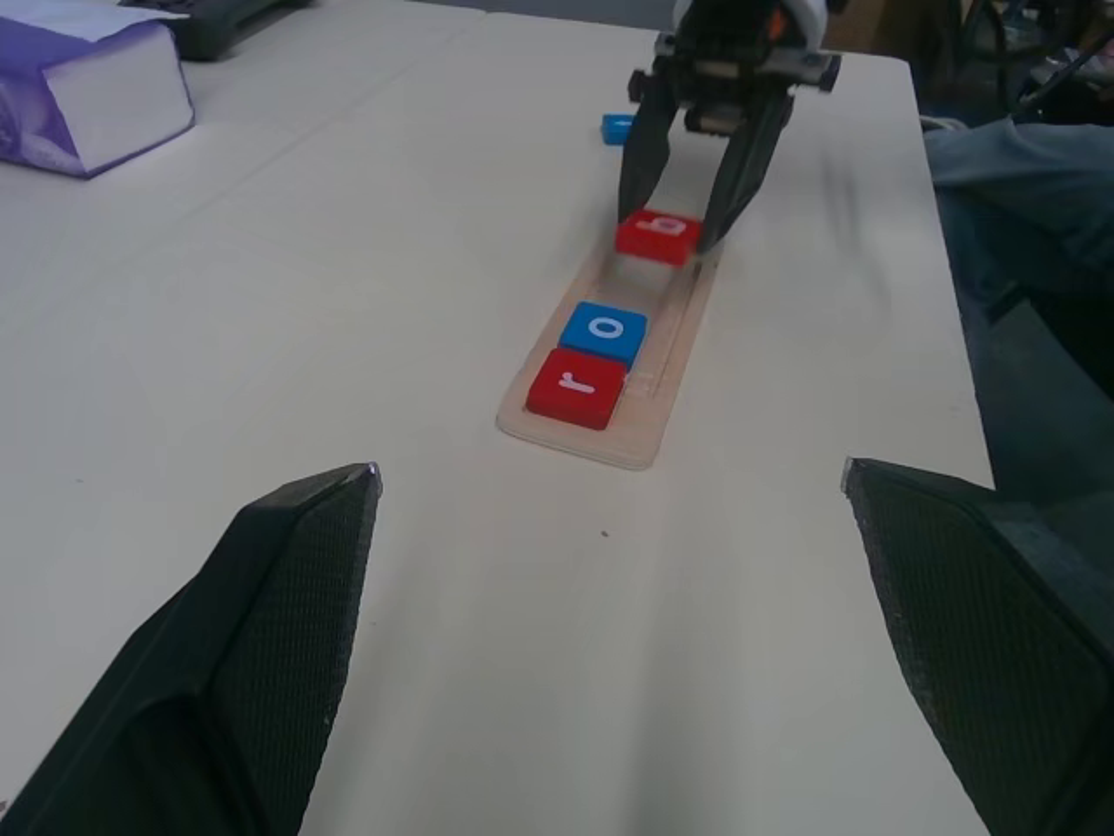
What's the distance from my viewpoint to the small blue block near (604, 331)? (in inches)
That's 11.0 in.
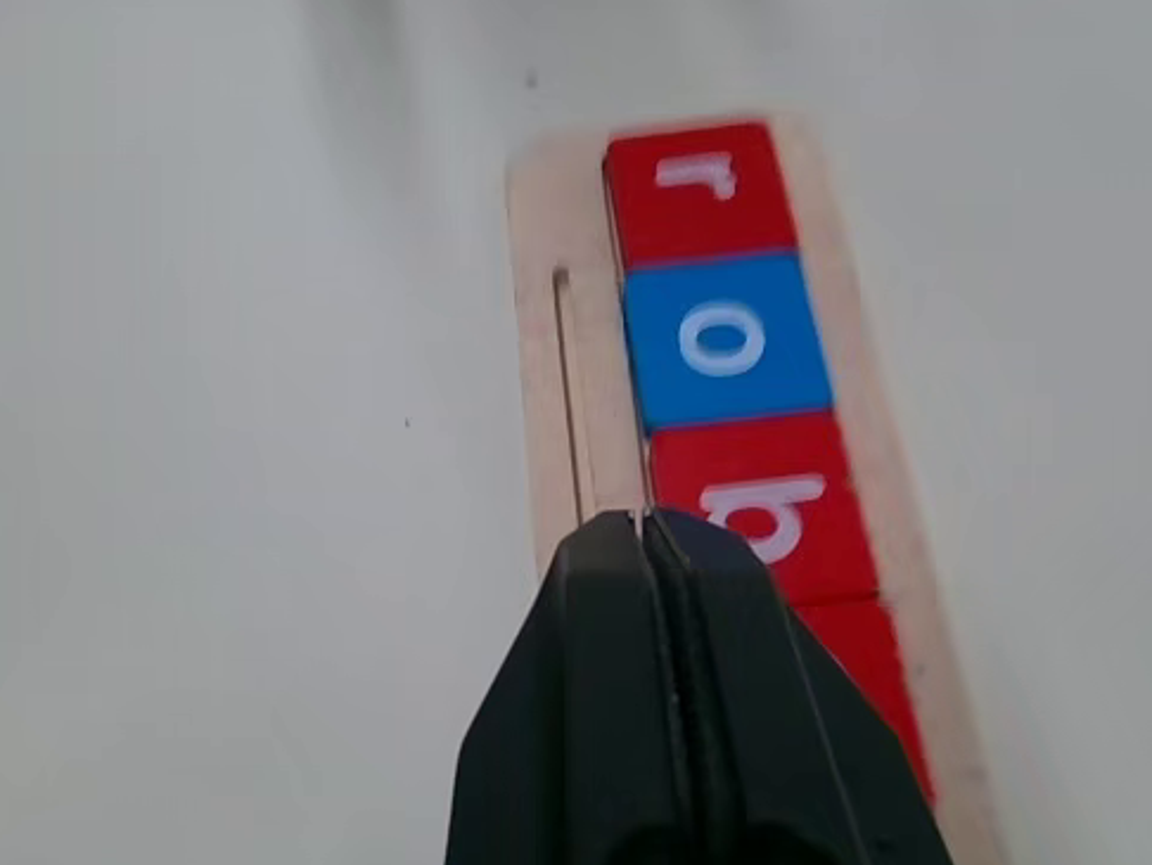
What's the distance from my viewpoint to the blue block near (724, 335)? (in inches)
That's 5.8 in.
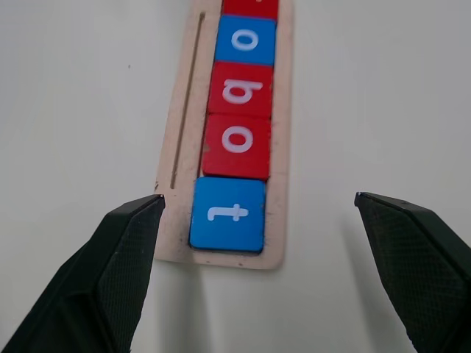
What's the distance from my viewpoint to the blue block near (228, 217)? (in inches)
That's 5.1 in.
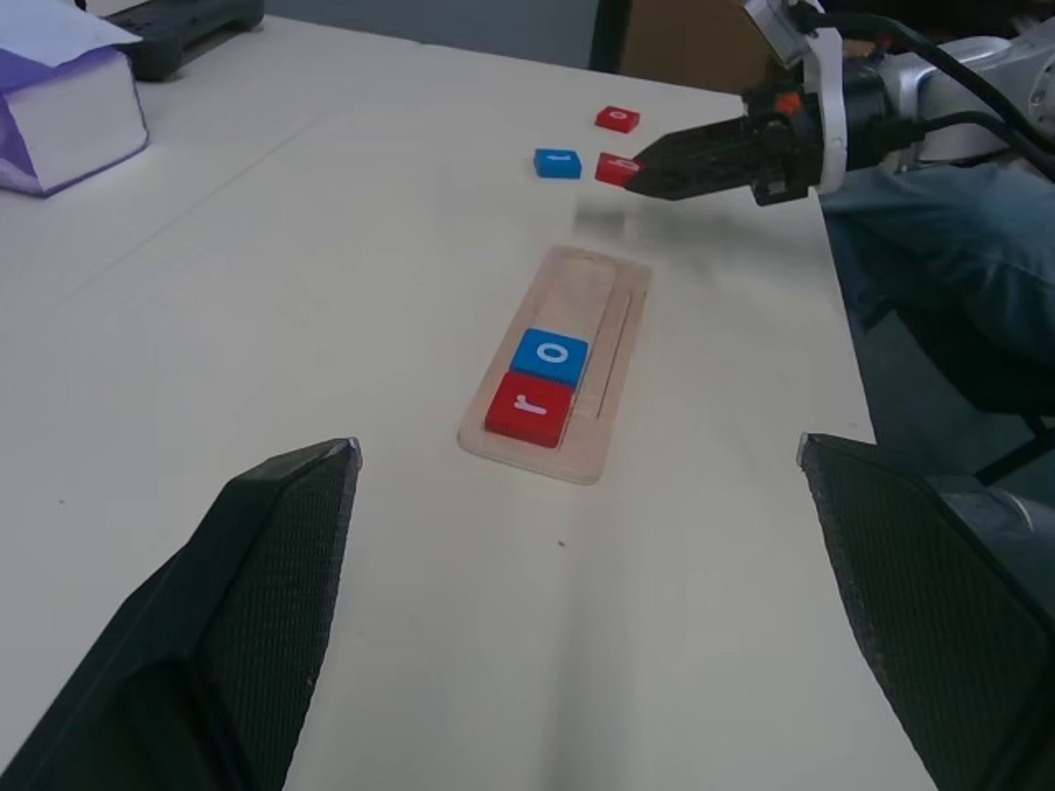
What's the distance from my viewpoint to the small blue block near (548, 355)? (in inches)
That's 11.5 in.
